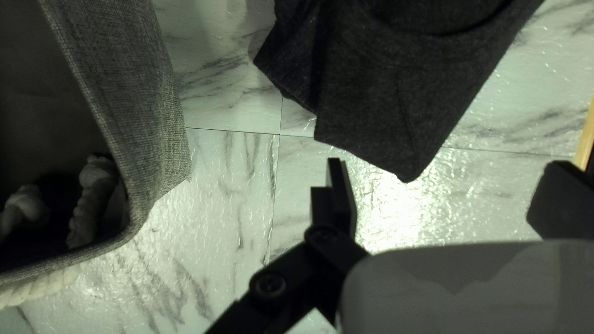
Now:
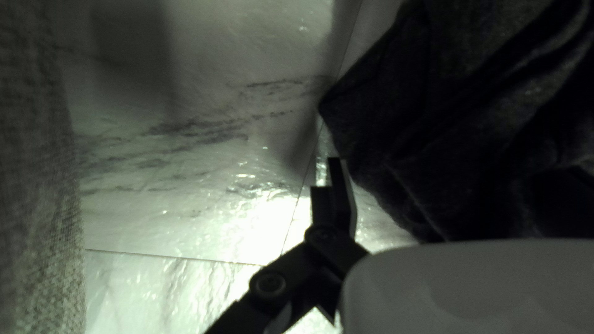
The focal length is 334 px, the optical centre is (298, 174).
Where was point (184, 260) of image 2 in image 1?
[230, 131]
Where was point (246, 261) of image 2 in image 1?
[261, 131]
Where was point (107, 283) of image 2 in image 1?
[197, 144]
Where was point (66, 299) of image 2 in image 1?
[179, 135]
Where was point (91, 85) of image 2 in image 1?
[176, 50]
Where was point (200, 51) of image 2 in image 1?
[217, 25]
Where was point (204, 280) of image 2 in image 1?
[242, 143]
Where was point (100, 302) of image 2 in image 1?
[196, 154]
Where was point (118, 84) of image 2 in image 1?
[187, 48]
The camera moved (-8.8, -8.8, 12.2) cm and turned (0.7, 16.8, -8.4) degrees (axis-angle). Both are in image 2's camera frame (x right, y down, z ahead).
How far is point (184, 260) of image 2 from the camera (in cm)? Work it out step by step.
Match in image 1: (230, 131)
Lens distortion: small
Corrected for the turn = (230, 131) rotated by (-0.7, -16.8, 8.4) degrees = (127, 112)
Parallax in y = 112 − 260 = -148 px
Pixels from centre = 112 − 174 = -62 px
Depth = (focal length × move down − pixels from centre × move ahead) ÷ parallax = (334 × (-8.8) − (-62) × 12.2) ÷ (-148) = (-2939.2 − (-756.4)) ÷ (-148) = -2182.8 ÷ (-148) = 14.7 cm
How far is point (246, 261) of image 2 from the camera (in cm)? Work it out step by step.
Match in image 1: (261, 131)
Lens distortion: small
Corrected for the turn = (261, 131) rotated by (-0.7, -16.8, 8.4) degrees = (163, 119)
Parallax in y = 119 − 261 = -142 px
Pixels from centre = 119 − 174 = -55 px
Depth = (focal length × move down − pixels from centre × move ahead) ÷ parallax = (334 × (-8.8) − (-55) × 12.2) ÷ (-142) = (-2939.2 − (-671)) ÷ (-142) = -2268.2 ÷ (-142) = 16.0 cm
